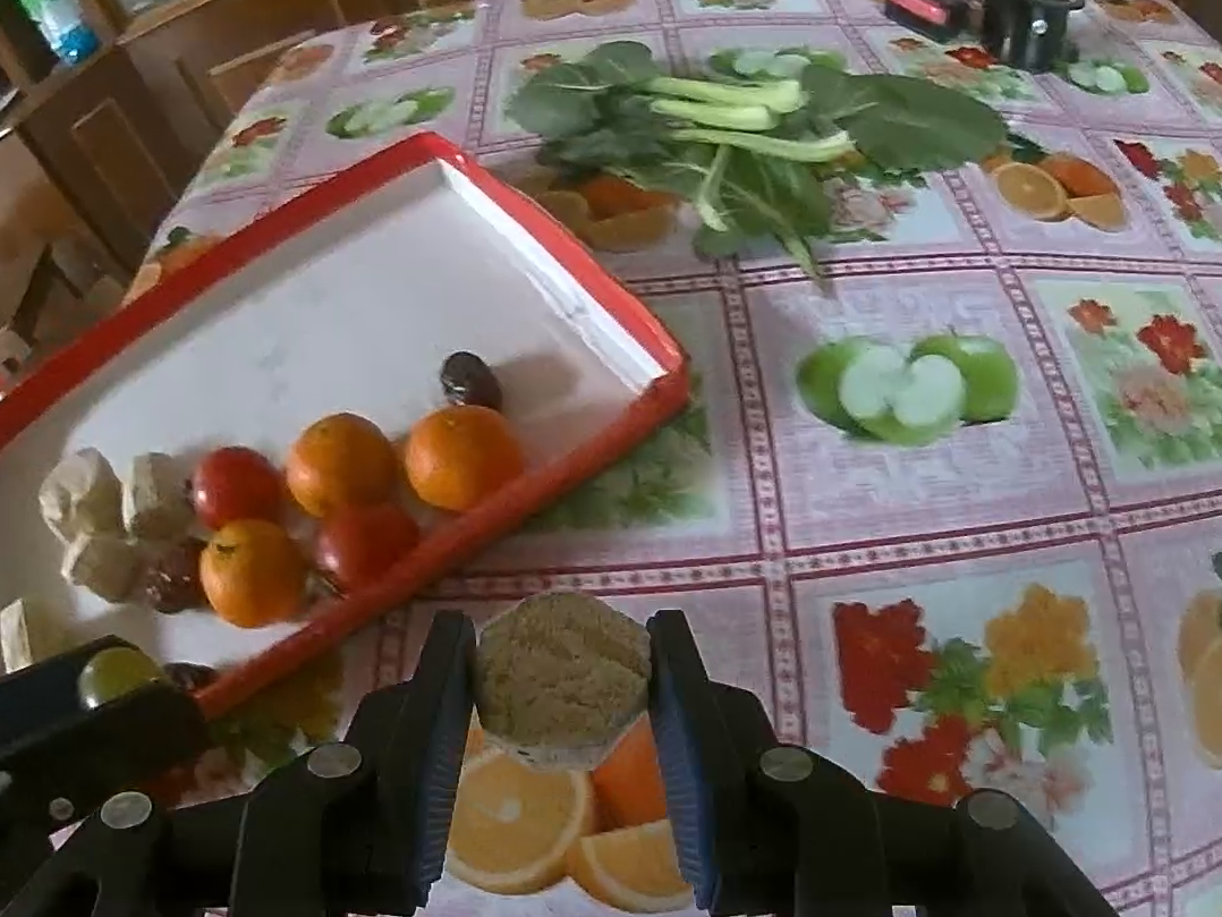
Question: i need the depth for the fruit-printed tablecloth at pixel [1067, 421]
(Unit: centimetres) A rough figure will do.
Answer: That's 20 centimetres.

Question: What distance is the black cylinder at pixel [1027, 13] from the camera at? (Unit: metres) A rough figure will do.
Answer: Depth: 0.29 metres.

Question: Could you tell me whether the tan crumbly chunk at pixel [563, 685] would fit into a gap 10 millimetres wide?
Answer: no

